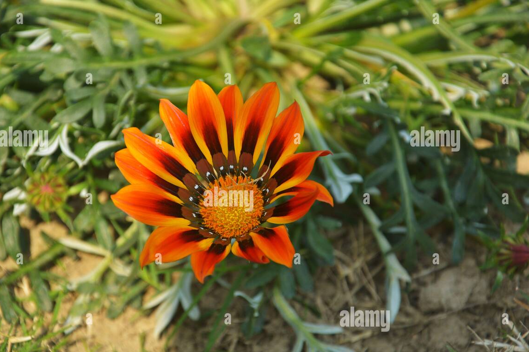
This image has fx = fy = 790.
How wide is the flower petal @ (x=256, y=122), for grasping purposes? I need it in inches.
0.5 inches
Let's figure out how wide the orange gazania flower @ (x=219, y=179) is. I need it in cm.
7.4 centimeters
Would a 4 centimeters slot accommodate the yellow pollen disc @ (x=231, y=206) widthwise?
yep
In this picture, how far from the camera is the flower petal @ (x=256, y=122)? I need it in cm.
28.2 centimeters
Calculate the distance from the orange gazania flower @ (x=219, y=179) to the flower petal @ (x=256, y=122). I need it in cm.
2.5 centimeters
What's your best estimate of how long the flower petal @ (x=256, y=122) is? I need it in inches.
1.2 inches
